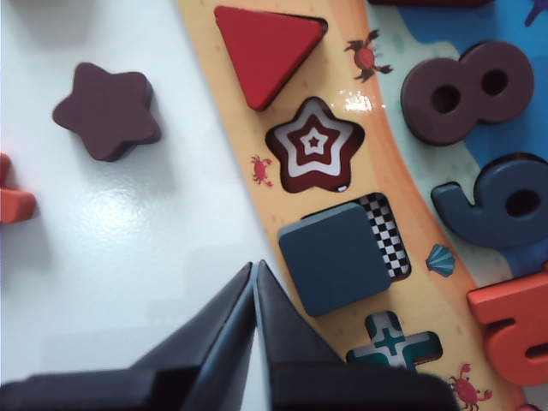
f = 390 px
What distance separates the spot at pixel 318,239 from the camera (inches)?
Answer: 5.4 inches
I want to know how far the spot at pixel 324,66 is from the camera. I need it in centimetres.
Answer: 13.7 centimetres
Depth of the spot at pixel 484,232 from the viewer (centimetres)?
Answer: 13.2 centimetres
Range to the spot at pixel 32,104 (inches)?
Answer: 6.0 inches
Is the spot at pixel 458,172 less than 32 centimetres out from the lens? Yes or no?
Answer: Yes
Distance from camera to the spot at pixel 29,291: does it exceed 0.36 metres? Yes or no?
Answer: No
